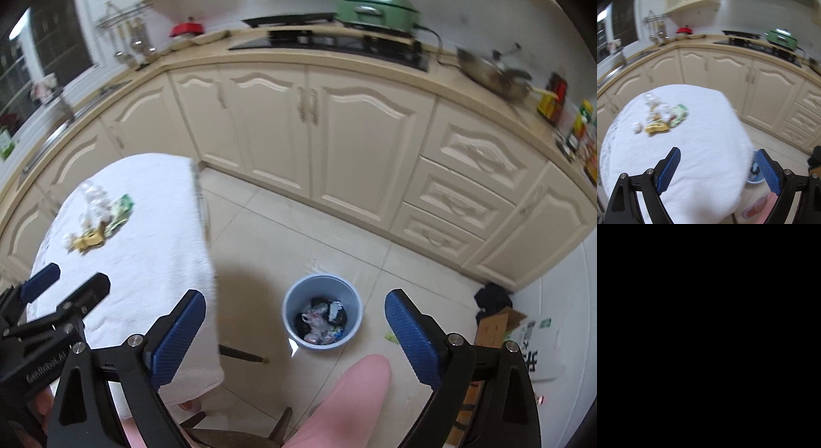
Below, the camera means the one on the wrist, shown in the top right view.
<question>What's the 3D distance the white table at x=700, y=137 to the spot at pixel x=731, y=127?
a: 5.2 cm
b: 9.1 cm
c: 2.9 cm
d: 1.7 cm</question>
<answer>b</answer>
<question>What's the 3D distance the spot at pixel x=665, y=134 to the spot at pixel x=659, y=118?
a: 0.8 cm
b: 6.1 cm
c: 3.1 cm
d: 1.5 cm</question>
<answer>b</answer>
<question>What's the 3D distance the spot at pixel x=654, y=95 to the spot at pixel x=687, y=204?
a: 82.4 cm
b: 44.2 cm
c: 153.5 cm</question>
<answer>b</answer>
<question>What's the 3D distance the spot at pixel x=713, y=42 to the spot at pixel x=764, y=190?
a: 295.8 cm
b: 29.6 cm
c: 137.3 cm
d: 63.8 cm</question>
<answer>c</answer>
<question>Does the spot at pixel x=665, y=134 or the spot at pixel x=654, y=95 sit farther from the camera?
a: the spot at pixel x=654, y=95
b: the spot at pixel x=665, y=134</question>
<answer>a</answer>
